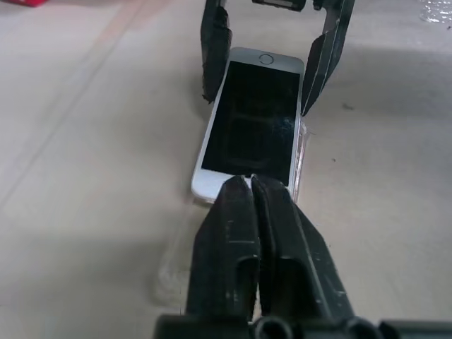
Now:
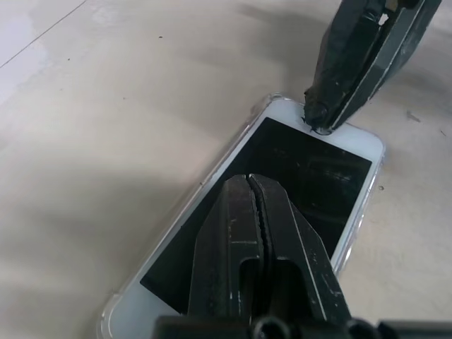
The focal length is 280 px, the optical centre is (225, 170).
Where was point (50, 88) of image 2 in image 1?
[92, 150]
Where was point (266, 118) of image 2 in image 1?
moved
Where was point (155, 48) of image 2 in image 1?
[160, 103]
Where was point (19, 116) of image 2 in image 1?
[77, 175]
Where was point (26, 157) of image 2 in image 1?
[93, 201]
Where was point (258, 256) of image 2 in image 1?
on the gripper
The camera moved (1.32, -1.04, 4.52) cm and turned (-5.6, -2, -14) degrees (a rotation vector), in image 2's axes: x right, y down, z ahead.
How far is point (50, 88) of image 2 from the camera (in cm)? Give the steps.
Same point in image 1: (92, 150)
Lens distortion: small
Corrected for the turn = (92, 150) rotated by (5.6, 2, 14) degrees = (114, 92)
Shift in x = 114 − 50 = 64 px
Pixels from centre = 114 − 225 = -111 px
Depth = (focal length × move right − pixels from centre × move ahead) ÷ shift = (280 × 1.32 − (-111) × 4.52) ÷ 64 = (369.6 − (-501.72)) ÷ 64 = 871.32 ÷ 64 = 13.6 cm
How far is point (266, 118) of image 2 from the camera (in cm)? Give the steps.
Same point in image 1: it moved, so can't triangulate
Depth ≈ 13.0 cm
